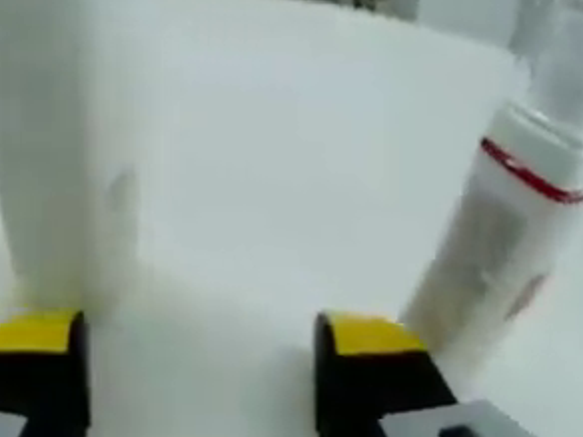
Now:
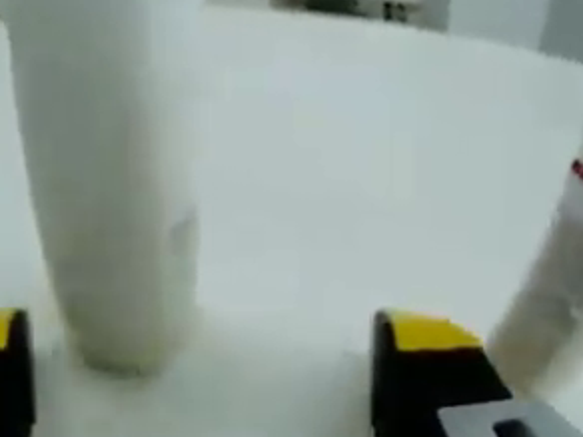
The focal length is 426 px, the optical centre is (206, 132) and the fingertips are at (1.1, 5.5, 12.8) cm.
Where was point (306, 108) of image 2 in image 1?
[263, 86]
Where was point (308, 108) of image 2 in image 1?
[265, 86]
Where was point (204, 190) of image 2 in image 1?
[158, 160]
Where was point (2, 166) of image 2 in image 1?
out of view
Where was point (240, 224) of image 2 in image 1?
[190, 191]
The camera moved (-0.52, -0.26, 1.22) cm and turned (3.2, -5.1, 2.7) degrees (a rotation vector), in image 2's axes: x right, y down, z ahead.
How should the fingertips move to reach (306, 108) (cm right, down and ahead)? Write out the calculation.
Same point in image 1: (263, 86)
Lens distortion: small
With the camera's turn undone = (263, 86) rotated by (-3.2, 5.1, -2.7) degrees = (300, 106)
Shift in x = 300 − 306 = -6 px, too small to triangulate
Depth ≈ 32.9 cm
Right of the camera ≈ 7.9 cm
Down from the camera ≈ -1.9 cm
From the fingertips = (right, down, depth) − fingertips = (7.9, -1.9, 32.9) − (1.1, 5.5, 12.8) = (6.8, -7.4, 20.1) cm
Between the fingers? no
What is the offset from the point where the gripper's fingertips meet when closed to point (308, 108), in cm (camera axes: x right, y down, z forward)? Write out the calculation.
Same point in image 1: (265, 86)
Lens distortion: small
With the camera's turn undone = (265, 86) rotated by (-3.2, 5.1, -2.7) degrees = (302, 106)
Shift in x = 302 − 308 = -6 px, too small to triangulate
Depth ≈ 32.9 cm
Right of the camera ≈ 8.1 cm
Down from the camera ≈ -1.9 cm
From the fingertips = (right, down, depth) − fingertips = (8.1, -1.9, 32.9) − (1.1, 5.5, 12.8) = (7.0, -7.4, 20.1) cm
Between the fingers? no
